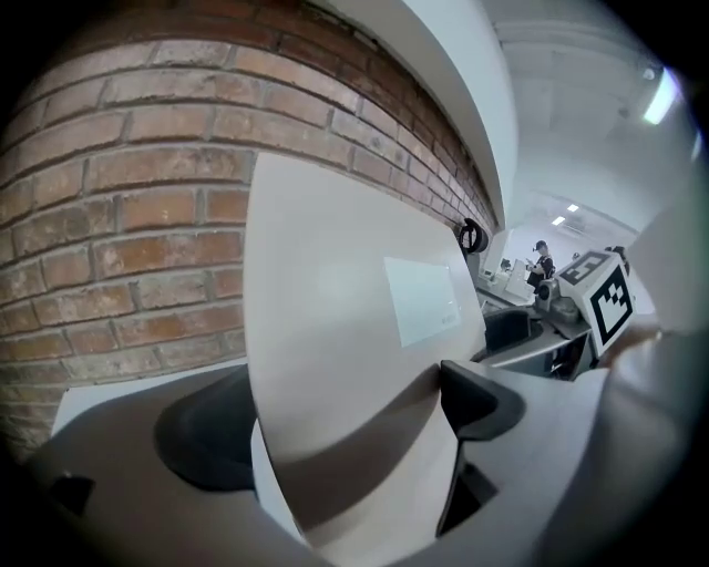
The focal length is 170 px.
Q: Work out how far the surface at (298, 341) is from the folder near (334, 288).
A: 3 centimeters
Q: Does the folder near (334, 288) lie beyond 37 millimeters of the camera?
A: yes
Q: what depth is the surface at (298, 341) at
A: 6 centimeters
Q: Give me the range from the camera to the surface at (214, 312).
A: 23 centimeters
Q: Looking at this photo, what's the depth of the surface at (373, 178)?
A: 33 centimeters
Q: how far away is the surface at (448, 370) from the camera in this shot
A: 8 centimeters
